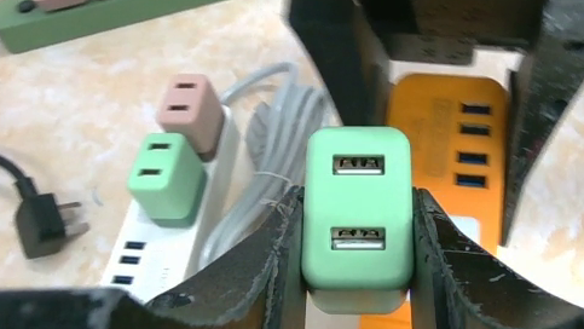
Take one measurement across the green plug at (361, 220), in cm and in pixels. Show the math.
True size ~ 2.5 cm
Edge pixels: (302, 220), (412, 220)
Apparent size = 412 - 302 = 110 px
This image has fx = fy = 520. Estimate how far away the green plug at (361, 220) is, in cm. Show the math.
Depth = focal length * true size / apparent size = 520 * 2.5 / 110 = 11.8 cm
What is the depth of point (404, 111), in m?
0.22
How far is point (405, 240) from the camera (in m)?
0.12
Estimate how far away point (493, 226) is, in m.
0.20
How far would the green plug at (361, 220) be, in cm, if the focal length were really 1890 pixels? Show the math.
Depth = focal length * true size / apparent size = 1890 * 2.5 / 110 = 43.0 cm
